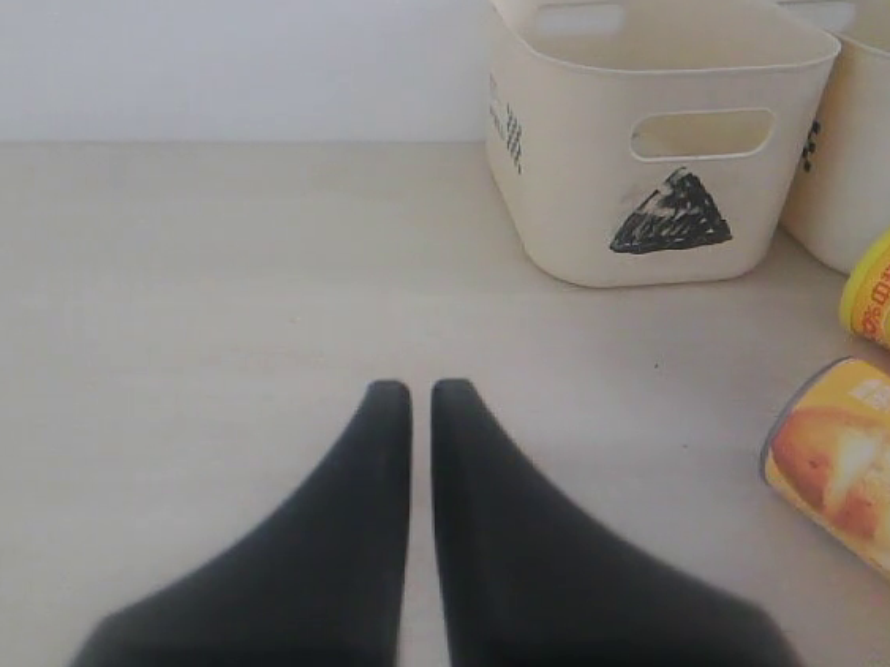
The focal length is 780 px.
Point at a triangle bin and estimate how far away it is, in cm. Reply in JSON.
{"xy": [642, 116], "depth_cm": 40.1}
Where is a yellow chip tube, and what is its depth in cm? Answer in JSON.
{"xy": [860, 474], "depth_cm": 28.9}
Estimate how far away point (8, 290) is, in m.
0.484
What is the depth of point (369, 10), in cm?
62.5
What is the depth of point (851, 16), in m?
0.618
